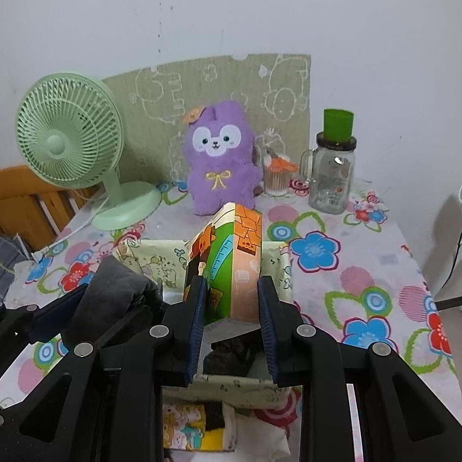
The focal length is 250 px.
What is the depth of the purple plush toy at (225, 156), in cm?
47.4
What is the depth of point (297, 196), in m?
0.504
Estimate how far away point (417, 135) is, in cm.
44.9
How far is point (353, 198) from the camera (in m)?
0.484
